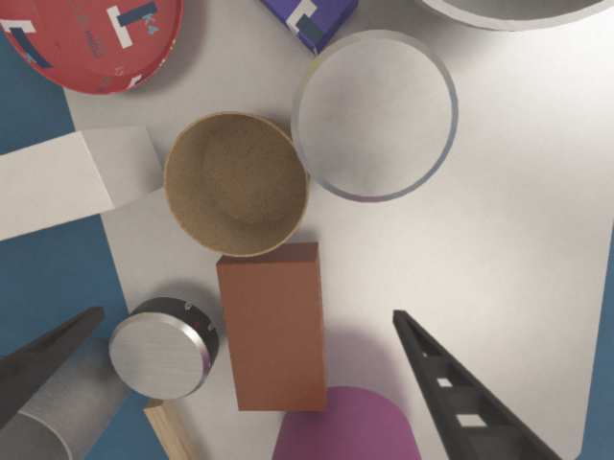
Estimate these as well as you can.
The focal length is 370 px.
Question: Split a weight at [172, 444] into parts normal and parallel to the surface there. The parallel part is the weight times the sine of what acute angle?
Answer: 0 deg

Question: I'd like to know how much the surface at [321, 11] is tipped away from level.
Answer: 0 deg

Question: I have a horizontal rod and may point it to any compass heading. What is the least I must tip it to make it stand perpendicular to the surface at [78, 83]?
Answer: 26 deg

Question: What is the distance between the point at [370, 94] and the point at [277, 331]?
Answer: 188 mm

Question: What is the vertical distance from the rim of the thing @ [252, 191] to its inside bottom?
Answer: 56 mm

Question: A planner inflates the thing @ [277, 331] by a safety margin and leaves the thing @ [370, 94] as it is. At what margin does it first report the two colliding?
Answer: 62 mm

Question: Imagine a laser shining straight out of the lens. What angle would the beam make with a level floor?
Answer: 72 deg

